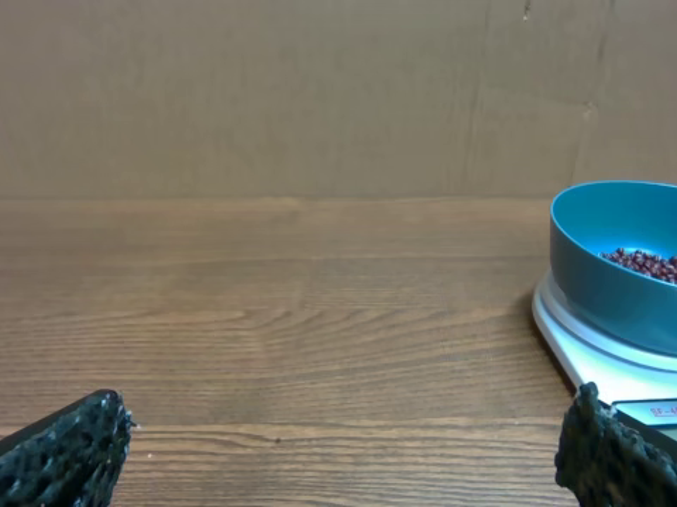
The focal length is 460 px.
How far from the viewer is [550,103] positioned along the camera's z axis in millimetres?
561

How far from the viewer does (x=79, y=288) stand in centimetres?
43.6

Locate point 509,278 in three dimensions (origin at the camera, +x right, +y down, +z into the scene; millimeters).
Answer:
(167, 24, 441)

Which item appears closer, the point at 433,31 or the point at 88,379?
the point at 88,379

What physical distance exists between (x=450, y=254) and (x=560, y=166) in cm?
24.2

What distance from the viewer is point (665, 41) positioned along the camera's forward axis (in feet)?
1.72

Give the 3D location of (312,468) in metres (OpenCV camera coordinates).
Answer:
(-0.015, 0.127, 0.269)

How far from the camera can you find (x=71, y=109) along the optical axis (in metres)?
0.57

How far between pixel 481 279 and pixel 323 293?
15.3cm

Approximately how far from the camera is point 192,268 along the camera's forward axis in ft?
1.52

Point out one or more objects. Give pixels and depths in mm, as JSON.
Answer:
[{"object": "cardboard wall", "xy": [320, 97], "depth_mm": 559}, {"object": "bowl", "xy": [667, 268], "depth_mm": 360}]

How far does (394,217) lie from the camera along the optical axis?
0.56m

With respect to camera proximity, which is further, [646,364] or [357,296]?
[357,296]

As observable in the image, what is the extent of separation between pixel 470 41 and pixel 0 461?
1.885 feet

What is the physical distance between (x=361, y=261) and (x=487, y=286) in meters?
0.13

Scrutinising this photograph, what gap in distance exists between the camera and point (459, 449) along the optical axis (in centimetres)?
27.8

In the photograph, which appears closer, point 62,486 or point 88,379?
point 62,486

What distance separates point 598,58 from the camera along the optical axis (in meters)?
0.54
